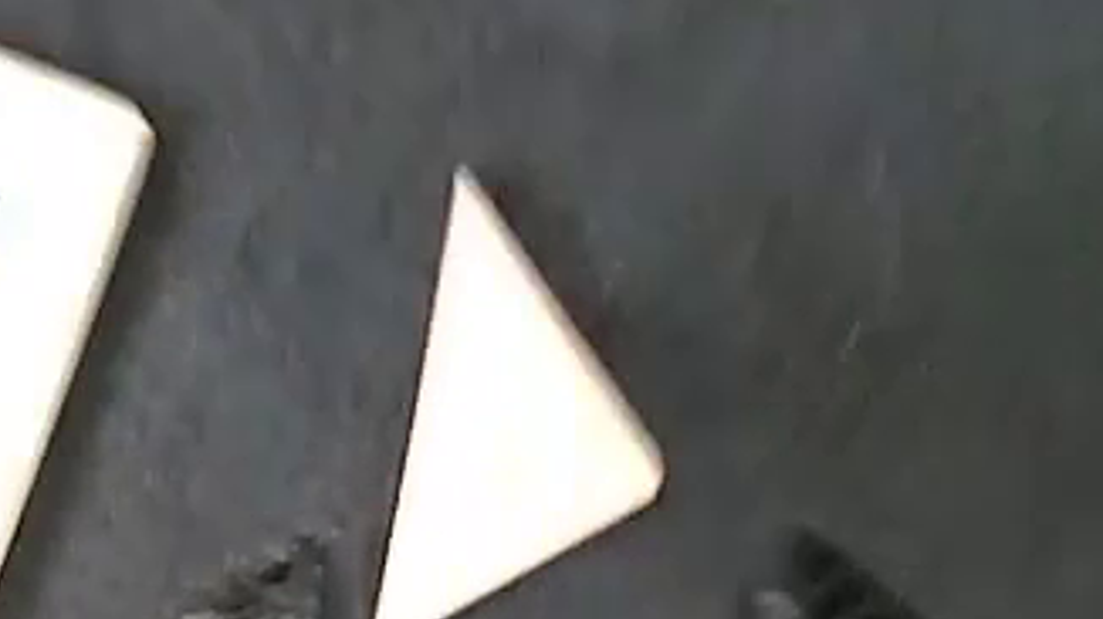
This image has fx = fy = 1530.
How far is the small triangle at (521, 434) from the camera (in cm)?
15.9
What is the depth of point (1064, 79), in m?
0.147
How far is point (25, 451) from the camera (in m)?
0.153
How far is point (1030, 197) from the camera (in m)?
0.150
